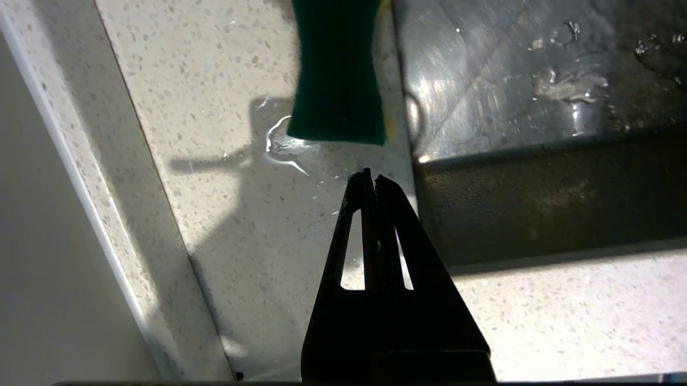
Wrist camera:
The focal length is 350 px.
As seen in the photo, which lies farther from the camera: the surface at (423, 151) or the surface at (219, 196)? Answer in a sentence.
Between the surface at (423, 151) and the surface at (219, 196), the one lying at greater depth is the surface at (423, 151).
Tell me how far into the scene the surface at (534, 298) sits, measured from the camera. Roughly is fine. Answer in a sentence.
The z-distance from the camera to the surface at (534, 298) is 23cm.
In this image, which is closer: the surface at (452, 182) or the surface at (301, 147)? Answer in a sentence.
Comparing how far the surface at (452, 182) and the surface at (301, 147) are from the camera, the nearer is the surface at (301, 147).
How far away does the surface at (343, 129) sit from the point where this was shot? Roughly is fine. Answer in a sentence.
The distance from the camera to the surface at (343, 129) is 19cm.
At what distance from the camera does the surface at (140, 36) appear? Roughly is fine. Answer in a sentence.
From where the picture was taken, the surface at (140, 36) is about 20cm away.
